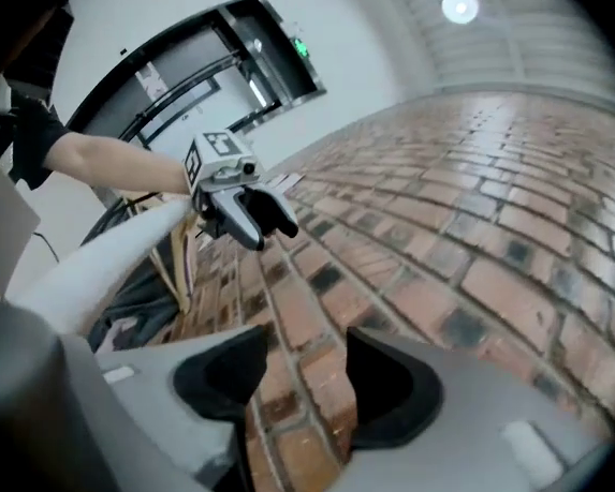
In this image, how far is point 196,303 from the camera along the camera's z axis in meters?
0.355

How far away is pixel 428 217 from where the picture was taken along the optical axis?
0.695ft

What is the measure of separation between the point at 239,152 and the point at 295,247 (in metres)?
0.201

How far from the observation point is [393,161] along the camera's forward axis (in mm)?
409

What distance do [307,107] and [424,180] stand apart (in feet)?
7.469

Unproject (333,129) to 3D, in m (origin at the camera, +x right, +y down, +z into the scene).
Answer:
(0.360, -1.628, 1.960)

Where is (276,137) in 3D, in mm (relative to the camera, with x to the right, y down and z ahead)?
(-390, -1364, 1801)

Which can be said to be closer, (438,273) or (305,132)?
(438,273)

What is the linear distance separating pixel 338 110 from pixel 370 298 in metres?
2.646

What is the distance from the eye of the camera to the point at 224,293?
330 mm

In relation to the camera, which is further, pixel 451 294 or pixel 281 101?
pixel 281 101

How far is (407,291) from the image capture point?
15.9 cm

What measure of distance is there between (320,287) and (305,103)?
97.35 inches

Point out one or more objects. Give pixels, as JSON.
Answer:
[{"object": "cloth", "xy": [103, 256]}]

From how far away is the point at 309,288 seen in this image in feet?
0.760

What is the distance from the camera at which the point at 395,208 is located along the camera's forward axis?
0.264 meters

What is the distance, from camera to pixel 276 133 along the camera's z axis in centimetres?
178.3

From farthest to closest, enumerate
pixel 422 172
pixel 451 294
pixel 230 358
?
pixel 422 172
pixel 451 294
pixel 230 358
